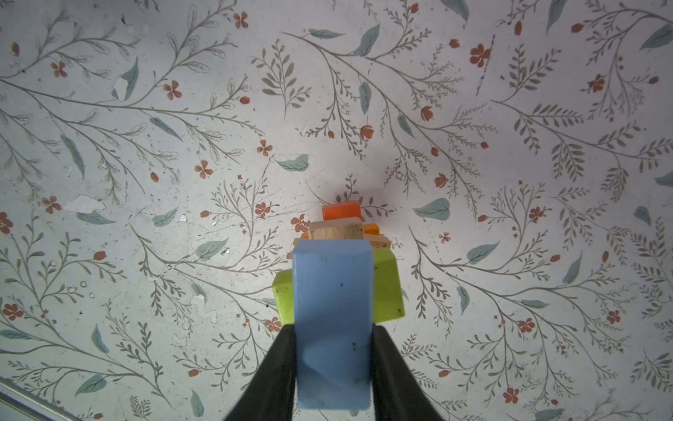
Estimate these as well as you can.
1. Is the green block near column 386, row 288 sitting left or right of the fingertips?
right
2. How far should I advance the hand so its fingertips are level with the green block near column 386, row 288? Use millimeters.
22
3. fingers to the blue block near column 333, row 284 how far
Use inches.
1.0
